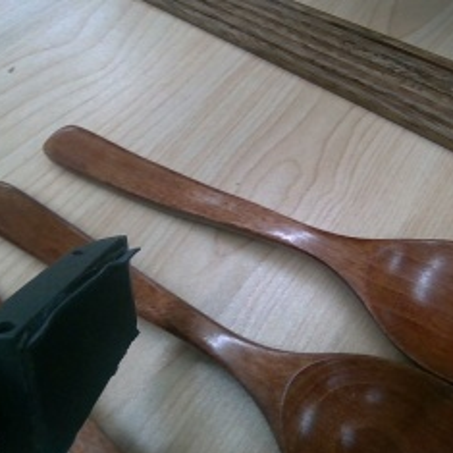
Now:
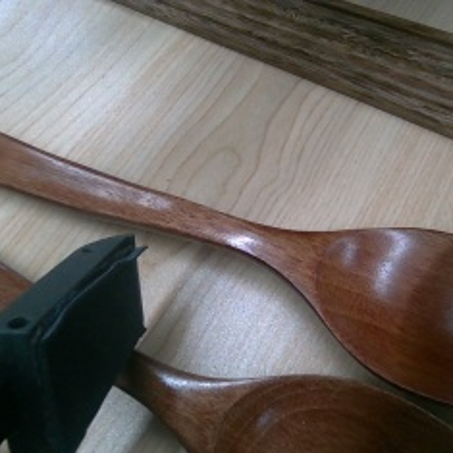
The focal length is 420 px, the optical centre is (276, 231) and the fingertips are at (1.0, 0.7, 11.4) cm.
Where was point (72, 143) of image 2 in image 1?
[153, 144]
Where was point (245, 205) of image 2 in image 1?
[305, 210]
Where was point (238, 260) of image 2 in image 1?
[298, 257]
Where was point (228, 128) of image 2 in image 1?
[290, 142]
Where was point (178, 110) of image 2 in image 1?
[246, 124]
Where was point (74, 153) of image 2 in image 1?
[154, 153]
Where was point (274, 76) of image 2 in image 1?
[331, 100]
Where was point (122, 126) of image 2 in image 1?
[197, 133]
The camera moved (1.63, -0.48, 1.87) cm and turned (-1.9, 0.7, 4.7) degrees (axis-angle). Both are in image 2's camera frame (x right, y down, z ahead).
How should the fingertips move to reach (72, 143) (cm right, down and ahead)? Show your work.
In image 1: (153, 144)
Lens distortion: small
Without the rotation = (153, 144) rotated by (1.9, -0.7, -4.7) degrees = (139, 140)
Parallax in x = 139 - 72 = 67 px
Pixels from centre = 139 - 276 = -137 px
Depth = (focal length × move right - pixels from centre × move ahead) / parallax = (420 × 1.63 - (-137) × 1.87) / 67 = (684.6 - (-256.19)) / 67 = 940.79 / 67 = 14.0 cm
Right of the camera = (x - centre x) × depth / focal length = (72 - 276) × 14.0 / 420 = -6.8 cm
Down from the camera = (y - centre y) × depth / focal length = (143 - 231) × 14.0 / 420 = -2.9 cm
From the fingertips = (right, down, depth) - fingertips = (-6.8, -2.9, 14.0) - (1.0, 0.7, 11.4) = (-7.8, -3.6, 2.6) cm
Is that point where the fingertips would close? no
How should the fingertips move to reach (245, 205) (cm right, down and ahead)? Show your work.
In image 1: (305, 210)
Lens distortion: small
Without the rotation = (305, 210) rotated by (1.9, -0.7, -4.7) degrees = (298, 194)
Parallax in x = 298 - 245 = 53 px
Pixels from centre = 298 - 276 = 22 px
Depth = (focal length × move right - pixels from centre × move ahead) / parallax = (420 × 1.63 - 22 × 1.87) / 53 = (684.6 - 41.14) / 53 = 643.46 / 53 = 12.1 cm
Right of the camera = (x - centre x) × depth / focal length = (245 - 276) × 12.1 / 420 = -0.9 cm
Down from the camera = (y - centre y) × depth / focal length = (205 - 231) × 12.1 / 420 = -0.7 cm
From the fingertips = (right, down, depth) - fingertips = (-0.9, -0.7, 12.1) - (1.0, 0.7, 11.4) = (-1.9, -1.4, 0.7) cm
Is that point where the fingertips would close? maybe
